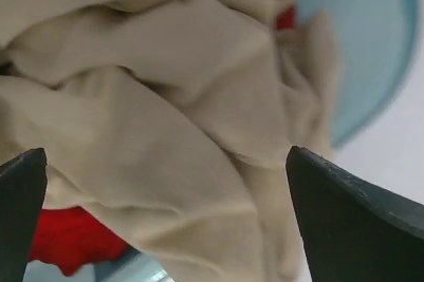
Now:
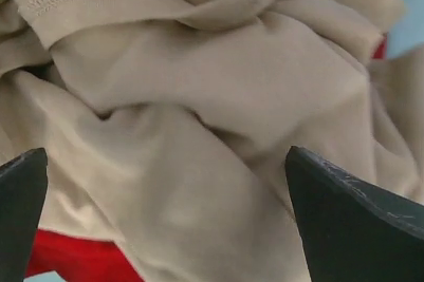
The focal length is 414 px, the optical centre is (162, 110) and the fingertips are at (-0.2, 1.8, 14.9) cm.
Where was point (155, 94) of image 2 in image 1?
[96, 62]
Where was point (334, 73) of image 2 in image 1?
[242, 33]
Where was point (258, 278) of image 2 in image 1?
[196, 193]
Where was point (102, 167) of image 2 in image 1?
[60, 134]
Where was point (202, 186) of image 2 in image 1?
[146, 130]
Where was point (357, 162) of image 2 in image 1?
[269, 100]
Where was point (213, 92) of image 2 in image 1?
[143, 55]
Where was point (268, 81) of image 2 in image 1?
[188, 45]
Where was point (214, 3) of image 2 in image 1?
out of view
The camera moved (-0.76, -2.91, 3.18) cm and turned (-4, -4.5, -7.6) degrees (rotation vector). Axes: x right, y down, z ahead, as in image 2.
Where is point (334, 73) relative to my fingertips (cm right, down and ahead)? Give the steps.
In image 1: (242, 33)
Lens distortion: small
Corrected for the turn = (242, 33) rotated by (4, 4.5, 7.6) degrees = (290, 15)
Disparity in y = 15 - 73 = -58 px
Pixels from centre = 15 - 110 = -95 px
Depth = (focal length * move down - pixels from centre * move ahead) / disparity = (414 * (-2.91) - (-95) * 3.18) / (-58) = (-1204.74 - (-302.1)) / (-58) = -902.64 / (-58) = 15.6 cm
Right of the camera = (x - centre x) * depth / focal length = (334 - 162) * 15.6 / 414 = 6.5 cm
Down from the camera = (y - centre y) * depth / focal length = (73 - 110) * 15.6 / 414 = -1.4 cm
From the fingertips = (right, down, depth) - fingertips = (6.5, -1.4, 15.6) - (-0.2, 1.8, 14.9) = (6.7, -3.2, 0.7) cm
Is that point where the fingertips would close? no
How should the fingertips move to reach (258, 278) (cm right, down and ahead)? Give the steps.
In image 1: (196, 193)
Lens distortion: small
Corrected for the turn = (196, 193) rotated by (4, 4.5, 7.6) degrees = (219, 170)
Disparity in y = 170 - 278 = -108 px
Pixels from centre = 170 - 110 = 60 px
Depth = (focal length * move down - pixels from centre * move ahead) / disparity = (414 * (-2.91) - 60 * 3.18) / (-108) = (-1204.74 - 190.8) / (-108) = -1395.54 / (-108) = 12.9 cm
Right of the camera = (x - centre x) * depth / focal length = (258 - 162) * 12.9 / 414 = 3.0 cm
Down from the camera = (y - centre y) * depth / focal length = (278 - 110) * 12.9 / 414 = 5.2 cm
From the fingertips = (right, down, depth) - fingertips = (3.0, 5.2, 12.9) - (-0.2, 1.8, 14.9) = (3.2, 3.4, -2.0) cm
Is that point where the fingertips would close? maybe
